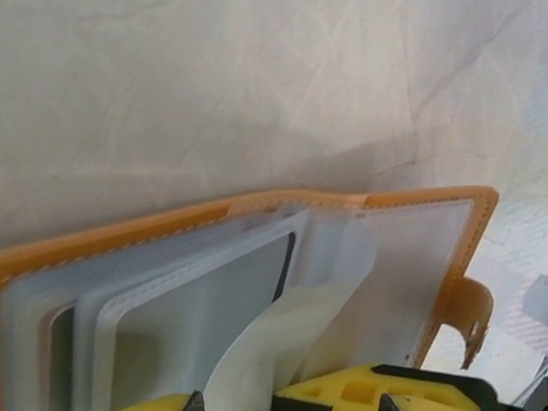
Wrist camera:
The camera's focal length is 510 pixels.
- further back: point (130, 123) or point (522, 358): Point (522, 358).
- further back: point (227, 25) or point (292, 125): Point (292, 125).
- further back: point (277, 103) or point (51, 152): Point (277, 103).
